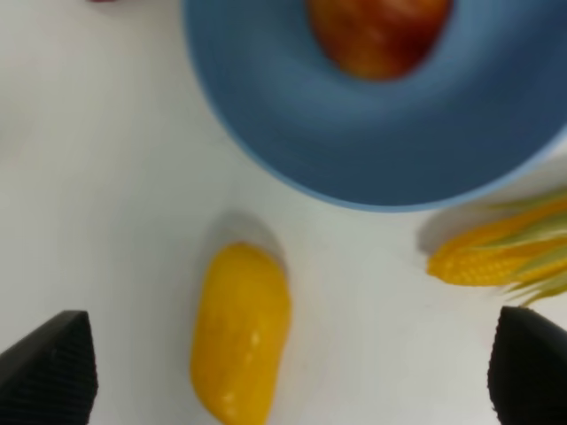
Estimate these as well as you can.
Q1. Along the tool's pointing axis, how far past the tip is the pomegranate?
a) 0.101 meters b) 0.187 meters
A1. b

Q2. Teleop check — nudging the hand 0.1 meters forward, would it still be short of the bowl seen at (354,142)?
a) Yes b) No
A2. a

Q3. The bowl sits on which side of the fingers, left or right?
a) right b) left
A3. a

